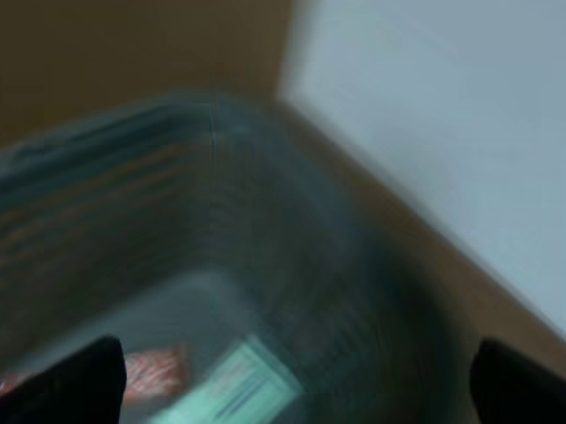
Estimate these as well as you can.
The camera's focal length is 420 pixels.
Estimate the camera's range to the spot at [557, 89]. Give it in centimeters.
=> 43.7
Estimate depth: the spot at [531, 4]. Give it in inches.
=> 16.4
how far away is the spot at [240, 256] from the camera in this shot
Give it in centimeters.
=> 46.5
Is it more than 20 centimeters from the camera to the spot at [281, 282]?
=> yes
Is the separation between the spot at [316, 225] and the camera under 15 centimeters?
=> no
